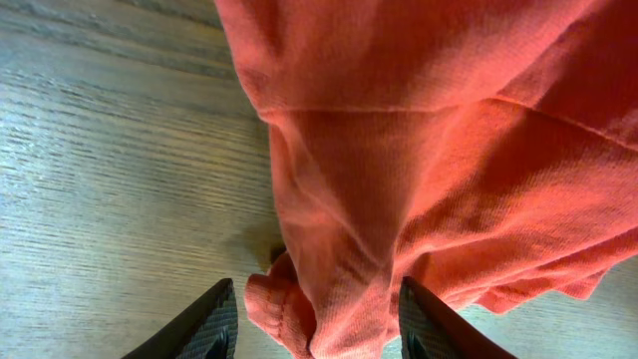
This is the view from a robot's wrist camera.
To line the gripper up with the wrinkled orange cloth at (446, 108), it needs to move 2.9 cm to the right.
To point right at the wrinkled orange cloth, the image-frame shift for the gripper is up.
